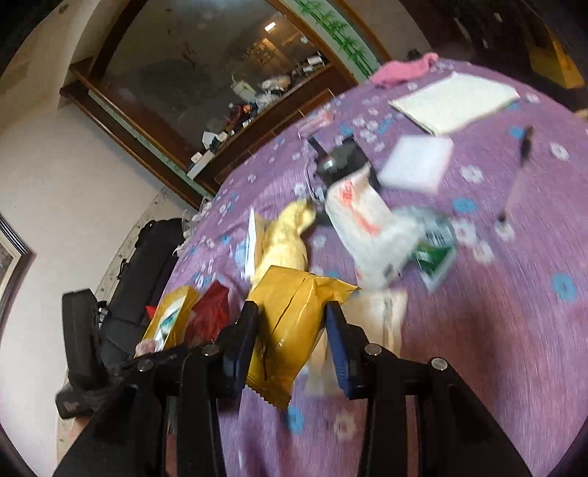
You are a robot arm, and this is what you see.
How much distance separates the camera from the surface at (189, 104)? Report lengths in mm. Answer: Around 1225 millimetres.
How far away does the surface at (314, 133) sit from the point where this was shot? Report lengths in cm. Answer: Around 50.4 centimetres.
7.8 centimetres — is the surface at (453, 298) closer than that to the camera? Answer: No.
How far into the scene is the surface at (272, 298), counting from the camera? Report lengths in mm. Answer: Around 124 millimetres.
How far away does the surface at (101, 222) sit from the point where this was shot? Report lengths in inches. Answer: Around 47.5 inches.
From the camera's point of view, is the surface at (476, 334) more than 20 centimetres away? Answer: No.
